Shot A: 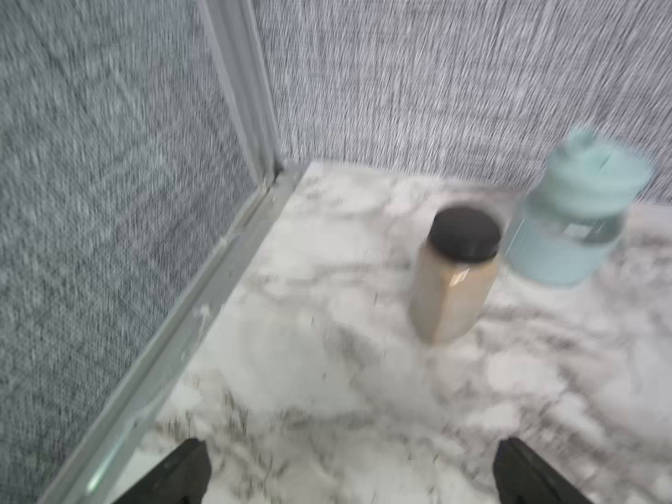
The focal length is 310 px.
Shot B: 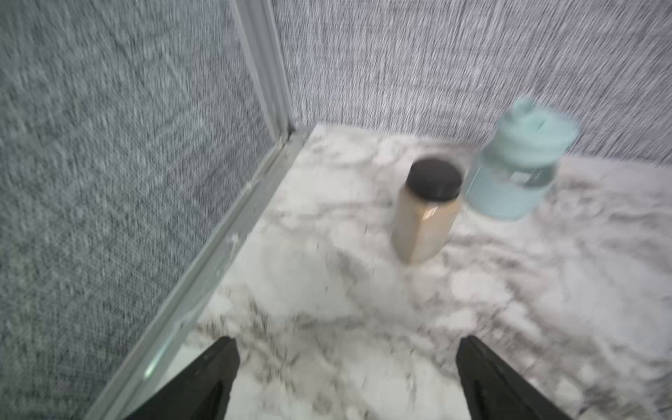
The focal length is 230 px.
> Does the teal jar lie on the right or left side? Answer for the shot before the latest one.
right
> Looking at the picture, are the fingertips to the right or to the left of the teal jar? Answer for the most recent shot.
left
